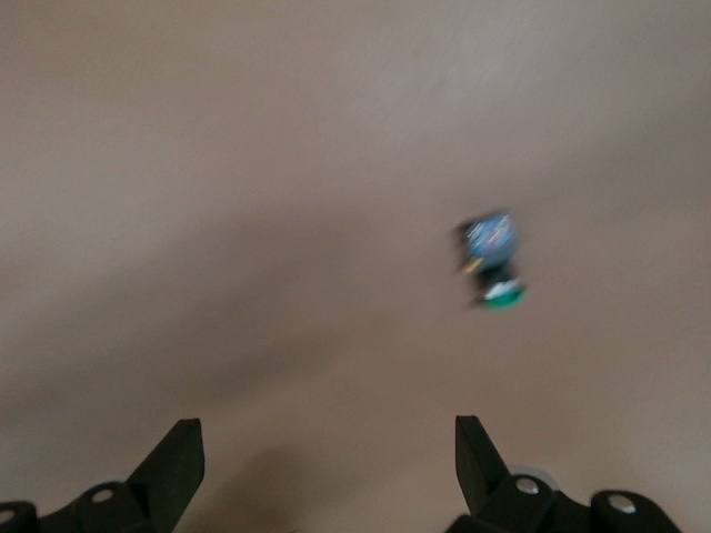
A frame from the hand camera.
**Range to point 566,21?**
13.7 in.

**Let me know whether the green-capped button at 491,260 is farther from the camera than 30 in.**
No.

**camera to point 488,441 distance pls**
5.0 in.

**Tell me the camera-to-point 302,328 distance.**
16.1 in.

